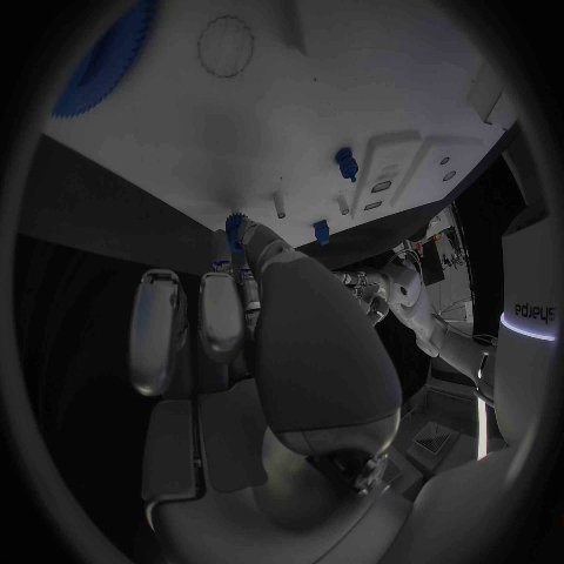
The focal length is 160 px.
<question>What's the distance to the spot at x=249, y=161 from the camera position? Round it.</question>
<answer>It's about 10 centimetres away.</answer>
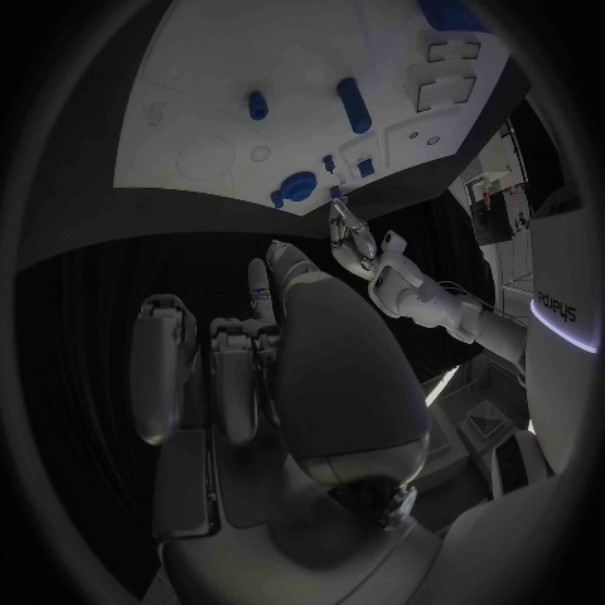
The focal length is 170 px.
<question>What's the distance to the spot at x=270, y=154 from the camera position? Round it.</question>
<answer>It's about 17 centimetres away.</answer>
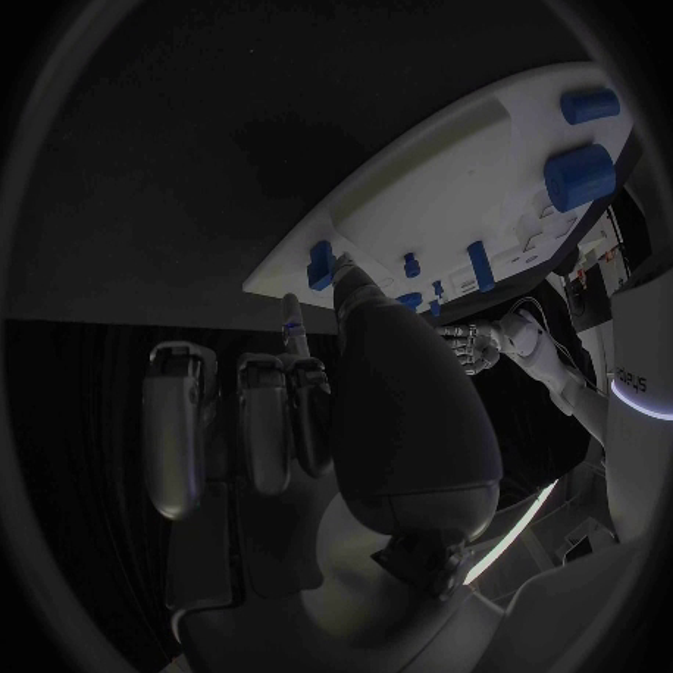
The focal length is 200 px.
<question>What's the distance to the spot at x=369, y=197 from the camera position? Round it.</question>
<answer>It's about 10 centimetres away.</answer>
